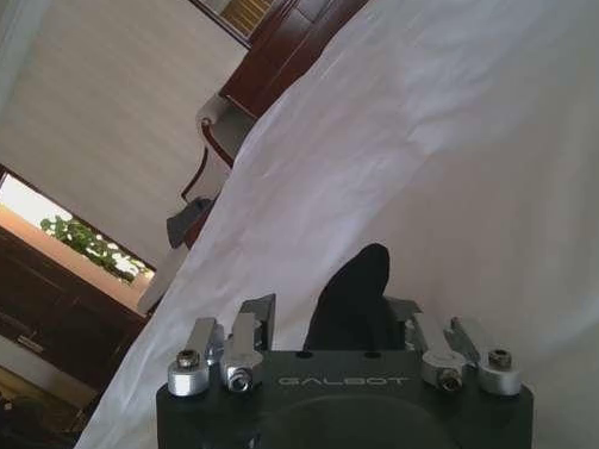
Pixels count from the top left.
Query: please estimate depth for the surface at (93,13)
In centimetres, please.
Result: Roughly 332.5 centimetres.
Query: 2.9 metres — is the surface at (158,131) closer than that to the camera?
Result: Nope.
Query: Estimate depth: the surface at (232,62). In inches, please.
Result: Roughly 133.2 inches.
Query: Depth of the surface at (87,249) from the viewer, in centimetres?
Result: Roughly 478.7 centimetres.
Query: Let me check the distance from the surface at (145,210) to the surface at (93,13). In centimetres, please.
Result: Roughly 165.9 centimetres.
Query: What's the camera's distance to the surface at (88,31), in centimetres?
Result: Roughly 340.0 centimetres.
